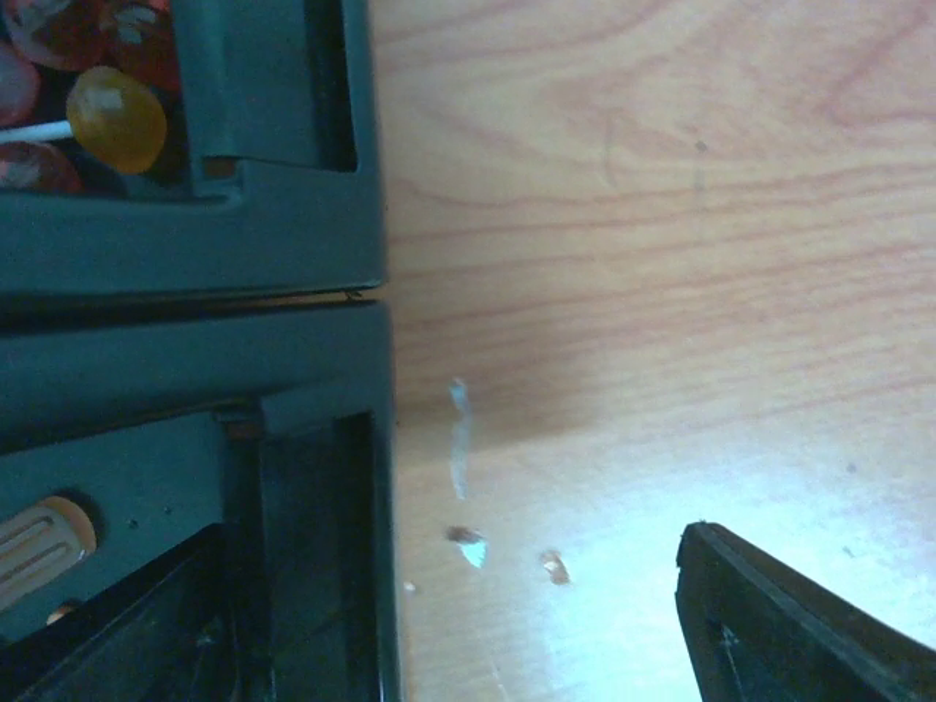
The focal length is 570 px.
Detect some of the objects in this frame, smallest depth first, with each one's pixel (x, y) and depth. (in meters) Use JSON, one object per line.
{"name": "red lollipop", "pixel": [139, 37], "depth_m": 0.091}
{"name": "red lollipop", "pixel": [24, 165], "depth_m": 0.093}
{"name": "beige plastic object", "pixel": [40, 543], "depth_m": 0.099}

